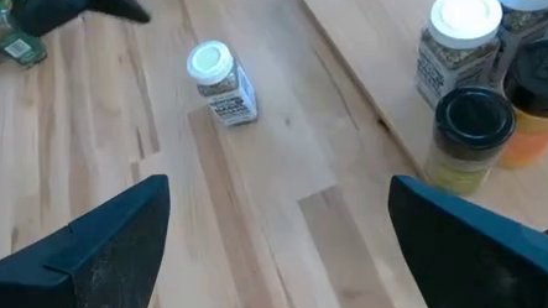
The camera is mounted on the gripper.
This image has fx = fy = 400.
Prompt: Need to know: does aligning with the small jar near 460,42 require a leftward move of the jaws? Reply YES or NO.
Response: NO

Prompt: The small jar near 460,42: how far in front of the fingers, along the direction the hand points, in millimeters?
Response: 179 mm

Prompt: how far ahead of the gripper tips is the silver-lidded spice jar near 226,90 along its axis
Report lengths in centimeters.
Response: 29.1 cm

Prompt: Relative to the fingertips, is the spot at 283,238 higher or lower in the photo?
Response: Lower

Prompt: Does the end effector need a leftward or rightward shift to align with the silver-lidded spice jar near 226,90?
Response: Left

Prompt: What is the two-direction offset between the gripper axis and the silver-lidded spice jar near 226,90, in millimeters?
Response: Left by 28 mm; down by 56 mm

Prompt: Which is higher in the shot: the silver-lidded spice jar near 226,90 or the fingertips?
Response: The silver-lidded spice jar near 226,90

